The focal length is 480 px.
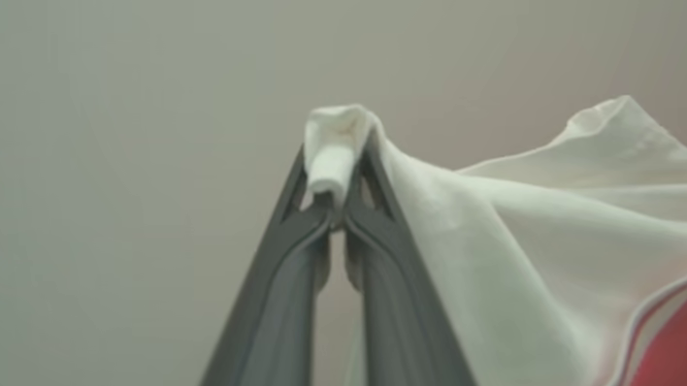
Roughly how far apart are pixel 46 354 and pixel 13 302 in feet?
0.139

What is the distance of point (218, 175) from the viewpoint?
28.3 centimetres

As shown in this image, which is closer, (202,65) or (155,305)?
(202,65)

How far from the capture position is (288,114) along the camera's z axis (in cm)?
27.5

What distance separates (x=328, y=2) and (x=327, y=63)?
3.5 cm

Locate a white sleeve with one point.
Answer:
(551, 250)

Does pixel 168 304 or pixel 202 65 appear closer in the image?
pixel 202 65

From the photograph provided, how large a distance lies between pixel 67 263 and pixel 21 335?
2.46 inches

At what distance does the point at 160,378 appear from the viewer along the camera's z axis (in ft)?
1.083

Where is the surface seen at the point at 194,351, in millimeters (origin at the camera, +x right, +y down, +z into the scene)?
(-97, 102, 322)

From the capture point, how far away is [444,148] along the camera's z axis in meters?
0.289

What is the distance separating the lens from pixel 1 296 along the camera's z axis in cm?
29.6

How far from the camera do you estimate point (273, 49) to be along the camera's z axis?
0.262 metres

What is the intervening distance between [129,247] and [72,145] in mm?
71

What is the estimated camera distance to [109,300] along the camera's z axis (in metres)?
0.303

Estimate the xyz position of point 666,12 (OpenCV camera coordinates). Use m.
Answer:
(0.193, -0.107, 0.275)

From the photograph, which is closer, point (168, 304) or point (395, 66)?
point (395, 66)

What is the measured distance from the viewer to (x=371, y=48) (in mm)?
266
